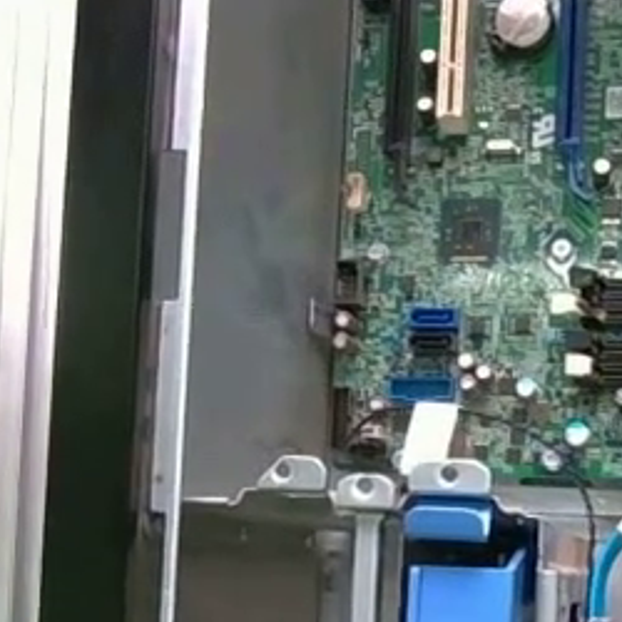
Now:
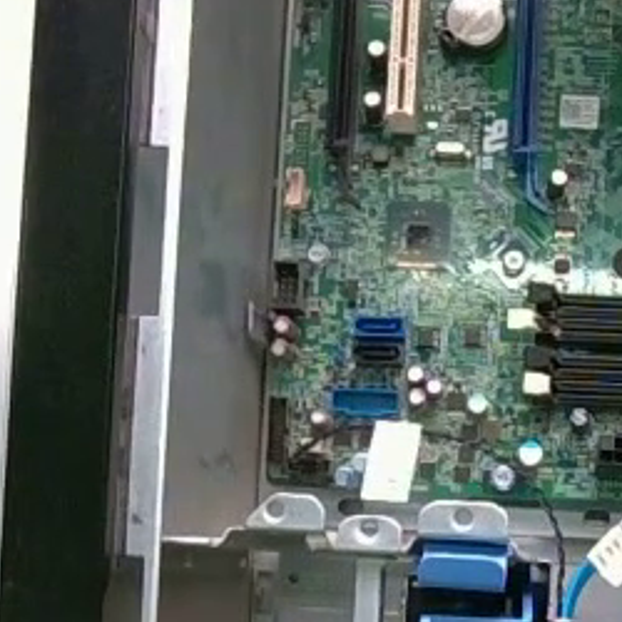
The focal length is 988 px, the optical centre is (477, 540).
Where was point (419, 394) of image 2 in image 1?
[469, 379]
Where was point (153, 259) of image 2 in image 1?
[173, 251]
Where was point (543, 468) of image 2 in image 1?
[591, 449]
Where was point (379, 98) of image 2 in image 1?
[431, 102]
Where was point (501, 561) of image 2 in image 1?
[483, 513]
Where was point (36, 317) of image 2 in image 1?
[74, 305]
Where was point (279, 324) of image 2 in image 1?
[340, 319]
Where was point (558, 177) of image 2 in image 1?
[601, 166]
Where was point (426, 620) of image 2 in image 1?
[415, 570]
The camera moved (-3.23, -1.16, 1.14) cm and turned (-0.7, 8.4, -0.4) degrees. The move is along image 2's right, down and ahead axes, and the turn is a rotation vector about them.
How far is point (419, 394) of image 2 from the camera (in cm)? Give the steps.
Match in image 1: (469, 379)
Lens distortion: small
Corrected for the turn = (469, 379) rotated by (0.7, -8.4, 0.4) degrees = (324, 364)
Disparity in x = 324 - 419 = -95 px
Pixels from centre = 324 - 477 = -153 px
Depth = (focal length * move right - pixels from centre * move ahead) / disparity = (988 * (-3.23) - (-153) * 1.14) / (-95) = (-3191.24 - (-174.42)) / (-95) = -3016.82 / (-95) = 31.8 cm
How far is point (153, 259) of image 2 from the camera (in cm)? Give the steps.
Match in image 1: (173, 251)
Lens distortion: small
Corrected for the turn = (173, 251) rotated by (0.7, -8.4, 0.4) degrees = (6, 218)
Disparity in x = 6 - 153 = -147 px
Pixels from centre = 6 - 477 = -471 px
Depth = (focal length * move right - pixels from centre * move ahead) / disparity = (988 * (-3.23) - (-471) * 1.14) / (-147) = (-3191.24 - (-536.94)) / (-147) = -2654.3 / (-147) = 18.1 cm
